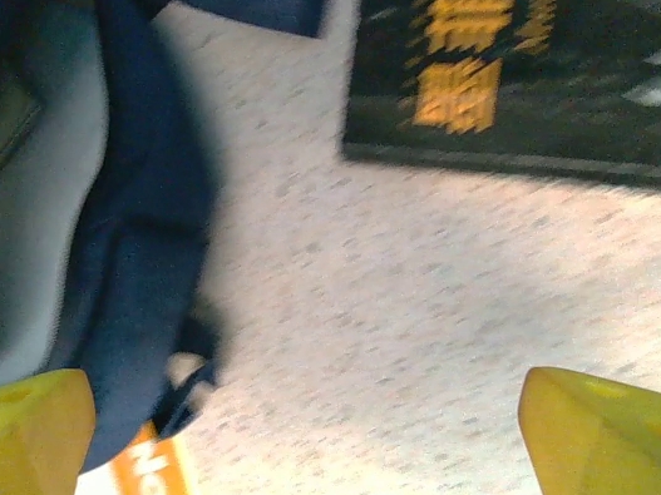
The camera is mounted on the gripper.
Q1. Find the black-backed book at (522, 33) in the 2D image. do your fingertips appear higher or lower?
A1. lower

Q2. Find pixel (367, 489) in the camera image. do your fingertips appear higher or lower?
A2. higher

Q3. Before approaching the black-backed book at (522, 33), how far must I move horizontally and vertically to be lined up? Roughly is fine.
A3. right 0.08 meters and up 0.05 meters

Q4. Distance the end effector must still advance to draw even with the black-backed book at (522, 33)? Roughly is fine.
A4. 0.12 meters

